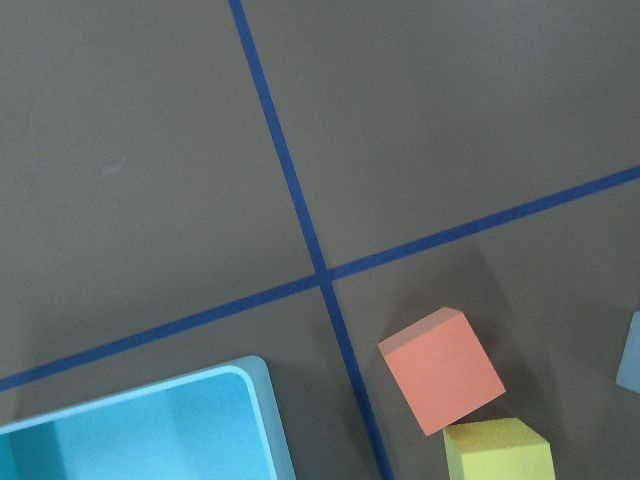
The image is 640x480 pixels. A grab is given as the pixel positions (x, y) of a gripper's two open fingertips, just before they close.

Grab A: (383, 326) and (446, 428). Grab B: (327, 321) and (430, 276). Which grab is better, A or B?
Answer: A

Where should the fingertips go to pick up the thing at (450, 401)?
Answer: [[386, 393], [485, 337]]

